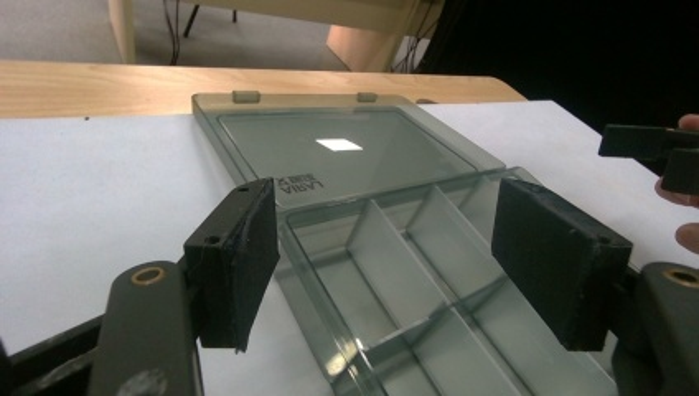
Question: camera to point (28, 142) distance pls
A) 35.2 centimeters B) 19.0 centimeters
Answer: B) 19.0 centimeters

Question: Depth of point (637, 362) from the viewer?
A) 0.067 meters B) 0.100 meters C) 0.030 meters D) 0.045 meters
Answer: A) 0.067 meters

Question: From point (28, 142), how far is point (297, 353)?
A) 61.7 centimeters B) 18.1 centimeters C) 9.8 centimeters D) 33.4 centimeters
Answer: B) 18.1 centimeters

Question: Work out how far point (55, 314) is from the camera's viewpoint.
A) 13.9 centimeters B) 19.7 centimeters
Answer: A) 13.9 centimeters

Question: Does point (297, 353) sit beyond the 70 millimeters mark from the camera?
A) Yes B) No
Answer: A) Yes

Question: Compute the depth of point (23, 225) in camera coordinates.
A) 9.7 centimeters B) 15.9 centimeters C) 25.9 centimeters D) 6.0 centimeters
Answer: B) 15.9 centimeters

